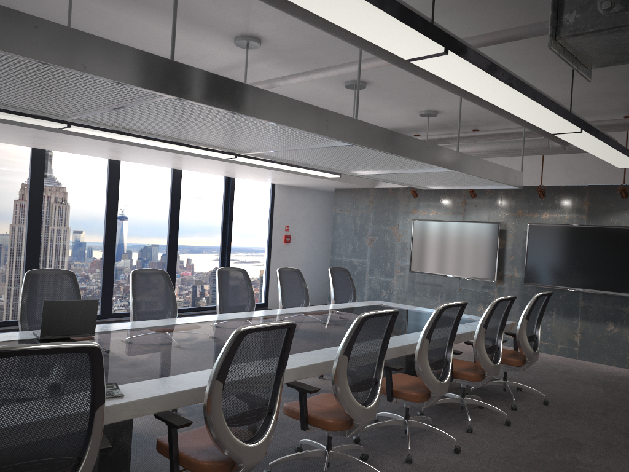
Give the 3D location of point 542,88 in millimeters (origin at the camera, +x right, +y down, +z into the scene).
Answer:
(2520, -1629, 6033)

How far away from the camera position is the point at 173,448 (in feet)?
8.84

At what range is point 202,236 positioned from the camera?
9.93 metres

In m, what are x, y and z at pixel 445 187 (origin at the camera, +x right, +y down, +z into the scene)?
(1.73, -0.64, 7.19)

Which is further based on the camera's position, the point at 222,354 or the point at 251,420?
the point at 251,420

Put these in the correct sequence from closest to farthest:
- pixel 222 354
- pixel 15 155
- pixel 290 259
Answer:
pixel 222 354 → pixel 15 155 → pixel 290 259

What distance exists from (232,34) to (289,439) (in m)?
3.51

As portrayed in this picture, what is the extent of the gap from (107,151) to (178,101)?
4.72 meters

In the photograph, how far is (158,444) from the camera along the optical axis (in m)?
2.85

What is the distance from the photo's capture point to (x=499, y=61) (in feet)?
17.1

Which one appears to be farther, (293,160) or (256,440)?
(293,160)

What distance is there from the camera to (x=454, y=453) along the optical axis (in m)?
4.14

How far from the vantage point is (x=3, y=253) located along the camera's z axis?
7.48 metres

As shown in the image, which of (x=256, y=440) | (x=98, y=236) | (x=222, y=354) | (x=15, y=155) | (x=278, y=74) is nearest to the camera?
(x=222, y=354)

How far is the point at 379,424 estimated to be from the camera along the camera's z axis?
4257mm

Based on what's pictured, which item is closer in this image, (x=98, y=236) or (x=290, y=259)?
(x=98, y=236)

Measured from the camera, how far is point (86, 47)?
2587mm

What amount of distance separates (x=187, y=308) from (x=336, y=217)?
11.4ft

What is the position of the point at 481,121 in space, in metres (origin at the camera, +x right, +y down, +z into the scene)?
(2.41, -1.65, 7.87)

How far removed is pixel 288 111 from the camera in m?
3.60

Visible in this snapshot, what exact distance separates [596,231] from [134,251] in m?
7.05

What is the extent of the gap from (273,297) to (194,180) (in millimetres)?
2983

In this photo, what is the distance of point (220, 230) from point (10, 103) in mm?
6768
